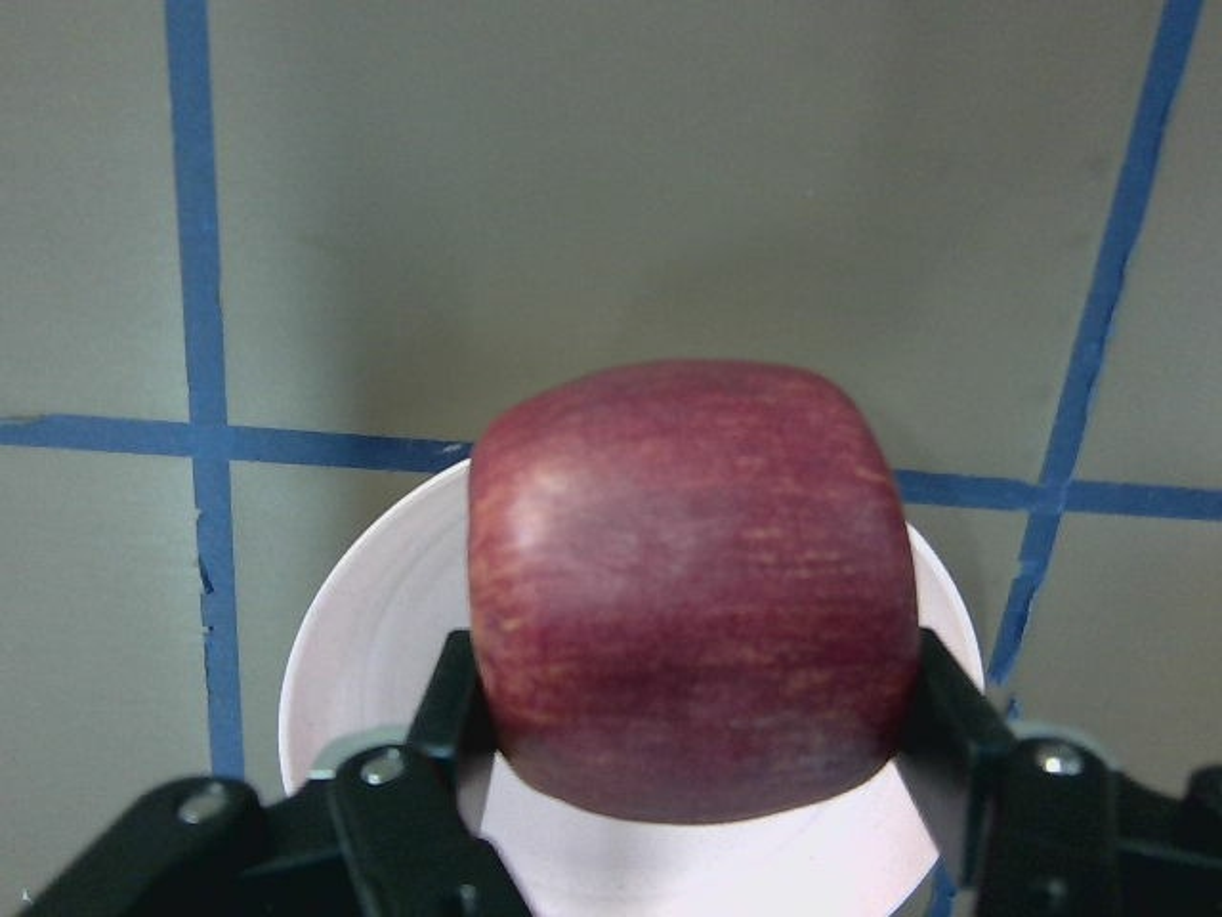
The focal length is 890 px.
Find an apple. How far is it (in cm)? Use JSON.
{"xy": [697, 639], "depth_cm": 12.5}
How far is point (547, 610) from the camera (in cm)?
12.7
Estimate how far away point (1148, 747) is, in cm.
29.5
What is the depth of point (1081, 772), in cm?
10.3
